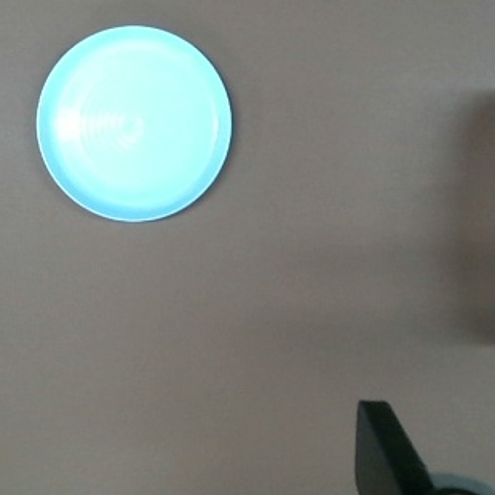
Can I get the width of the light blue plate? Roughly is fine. roughly 18 cm
